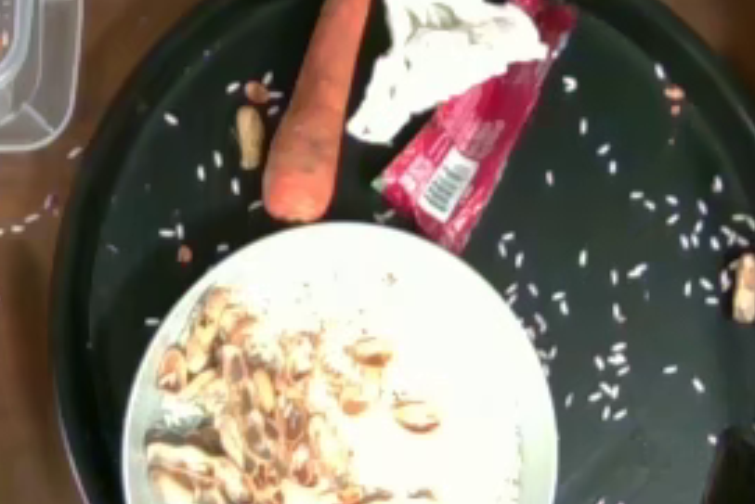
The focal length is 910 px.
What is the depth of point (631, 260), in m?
0.44
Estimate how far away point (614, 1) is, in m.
0.44
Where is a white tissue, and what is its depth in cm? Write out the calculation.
Location: (466, 37)
Endpoints: (389, 24), (532, 61)
Size in the image = √((532 − 389)² + (61 − 24)²) = 148 px
Real size ≈ 6.6 cm
Depth = focal length × real size ÷ size in the image = 910 × 6.6 ÷ 148 = 40.6 cm
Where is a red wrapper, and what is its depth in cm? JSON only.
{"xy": [441, 179], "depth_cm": 41.4}
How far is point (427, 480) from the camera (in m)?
0.39
